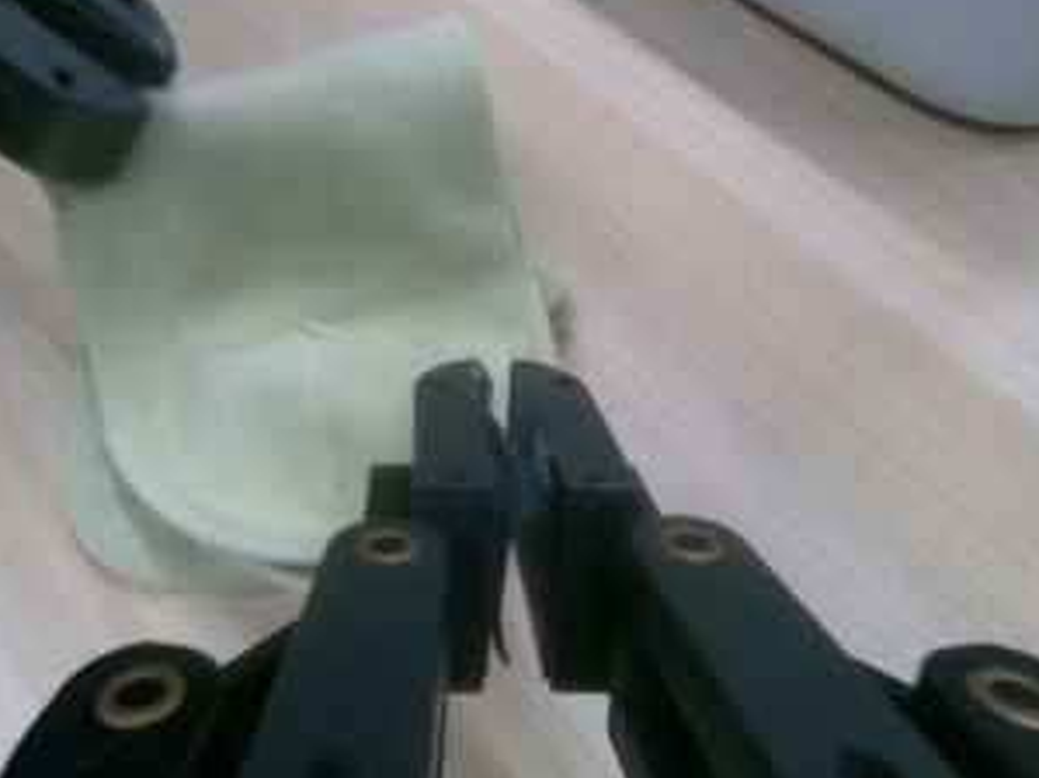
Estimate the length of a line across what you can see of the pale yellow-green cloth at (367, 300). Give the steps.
Actual size ~ 8.2 cm
Edges: (89, 374), (526, 258)
Size in pixels = sqrt((526 - 89)**2 + (374 - 258)**2) = 452 px
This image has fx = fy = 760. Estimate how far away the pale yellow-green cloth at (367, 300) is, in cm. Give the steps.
Depth = focal length * actual size / size in pixels = 760 * 8.2 / 452 = 13.8 cm
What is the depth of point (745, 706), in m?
0.048
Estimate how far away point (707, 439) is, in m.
0.143
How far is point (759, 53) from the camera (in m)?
0.193
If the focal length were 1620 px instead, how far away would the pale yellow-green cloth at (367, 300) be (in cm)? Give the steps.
Depth = focal length * actual size / size in pixels = 1620 * 8.2 / 452 = 29.4 cm
